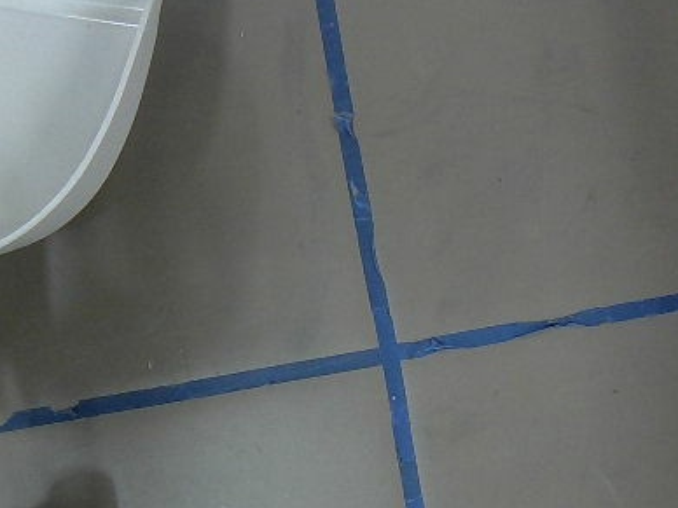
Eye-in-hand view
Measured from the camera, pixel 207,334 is 45.6 centimetres away.
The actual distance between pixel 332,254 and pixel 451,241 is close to 6.6 centimetres.
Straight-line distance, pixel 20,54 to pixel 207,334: 17.9 centimetres.
